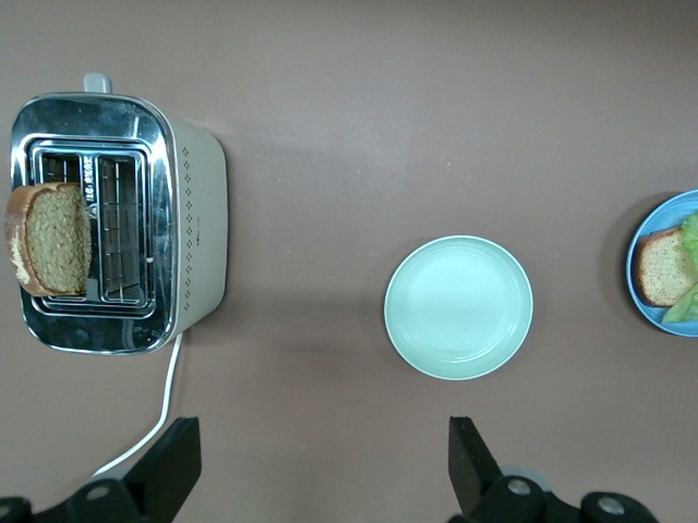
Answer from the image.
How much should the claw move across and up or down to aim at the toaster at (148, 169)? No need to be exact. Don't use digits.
eighteen centimetres left / thirteen centimetres up
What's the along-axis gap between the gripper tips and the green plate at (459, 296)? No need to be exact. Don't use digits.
forty-two centimetres
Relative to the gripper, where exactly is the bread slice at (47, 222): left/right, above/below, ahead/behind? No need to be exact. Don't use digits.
twenty-six centimetres left / eight centimetres up / twenty-one centimetres forward
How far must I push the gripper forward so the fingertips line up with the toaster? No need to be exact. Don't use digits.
twenty-four centimetres
